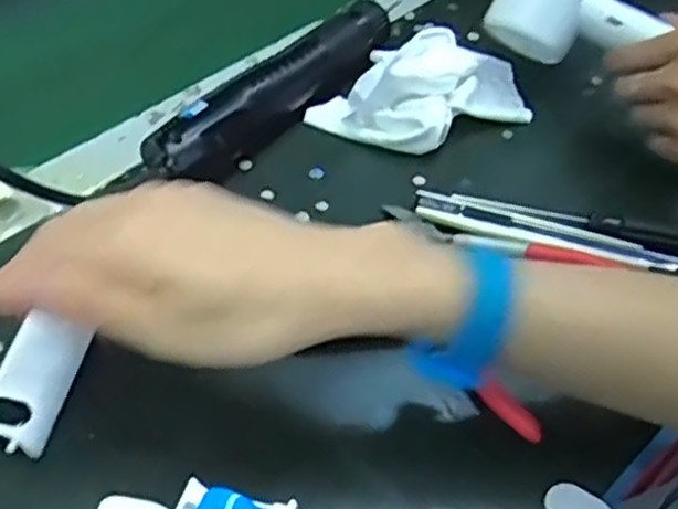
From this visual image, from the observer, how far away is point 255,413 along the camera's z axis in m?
0.36

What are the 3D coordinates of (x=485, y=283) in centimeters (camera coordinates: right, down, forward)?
(5.4, 1.1, 29.5)

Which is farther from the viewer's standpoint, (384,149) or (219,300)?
(384,149)

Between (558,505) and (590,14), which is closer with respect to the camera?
(558,505)

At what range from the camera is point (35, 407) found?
0.34 meters

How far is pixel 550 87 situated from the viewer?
1.746 feet

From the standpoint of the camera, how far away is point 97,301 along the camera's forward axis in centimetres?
27.7

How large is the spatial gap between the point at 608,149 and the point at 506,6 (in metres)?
0.12

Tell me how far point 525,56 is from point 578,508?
30.1 cm

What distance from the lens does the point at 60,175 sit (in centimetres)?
46.1

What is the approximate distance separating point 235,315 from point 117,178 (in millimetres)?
215

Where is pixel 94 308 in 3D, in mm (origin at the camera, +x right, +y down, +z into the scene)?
(-88, 20, 279)

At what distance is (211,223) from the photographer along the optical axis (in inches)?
11.12

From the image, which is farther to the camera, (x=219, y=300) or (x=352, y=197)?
(x=352, y=197)

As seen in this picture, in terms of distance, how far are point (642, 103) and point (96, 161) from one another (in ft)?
1.03

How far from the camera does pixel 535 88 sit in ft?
1.74

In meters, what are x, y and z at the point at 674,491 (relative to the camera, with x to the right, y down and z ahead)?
(0.252, 0.179, 0.597)

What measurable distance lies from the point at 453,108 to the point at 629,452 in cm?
22.7

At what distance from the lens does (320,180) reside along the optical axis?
0.46m

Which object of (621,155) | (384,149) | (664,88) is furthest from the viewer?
(621,155)

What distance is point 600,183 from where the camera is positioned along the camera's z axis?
0.53m

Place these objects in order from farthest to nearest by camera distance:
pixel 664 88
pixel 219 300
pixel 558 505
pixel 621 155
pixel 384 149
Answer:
pixel 621 155 → pixel 384 149 → pixel 664 88 → pixel 558 505 → pixel 219 300

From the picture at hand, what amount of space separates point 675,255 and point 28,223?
353mm
